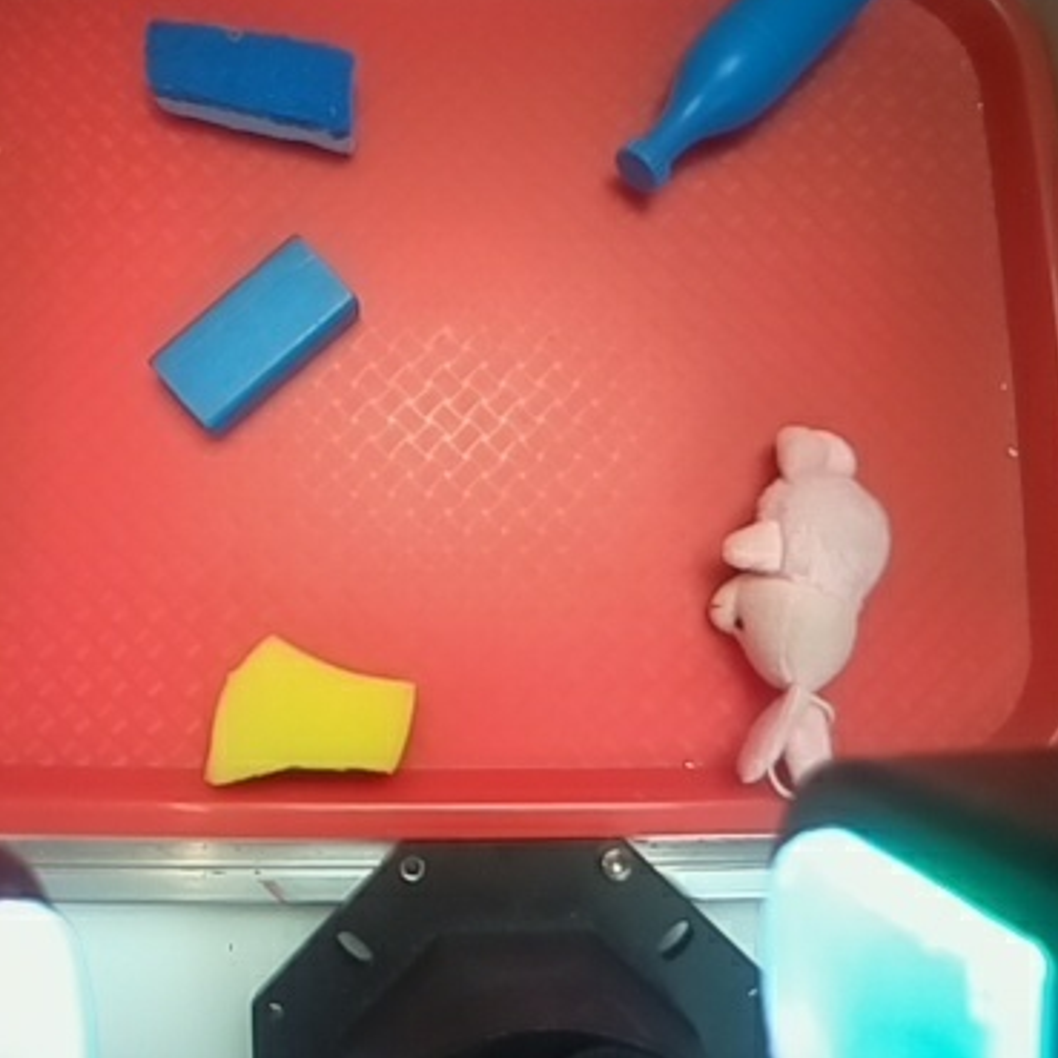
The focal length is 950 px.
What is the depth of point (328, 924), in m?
0.279
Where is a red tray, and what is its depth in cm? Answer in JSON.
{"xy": [483, 508], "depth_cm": 29.2}
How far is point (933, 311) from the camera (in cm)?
30.0
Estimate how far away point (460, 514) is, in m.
0.291
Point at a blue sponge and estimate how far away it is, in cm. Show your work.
Location: (279, 87)
Edges: (147, 61), (352, 102)
Size in the image = √((352 - 147)² + (102 - 61)²) = 209 px
Physical size ≈ 6.5 cm
Depth = focal length · physical size / size in the image = 950 · 6.5 / 209 = 29.5 cm
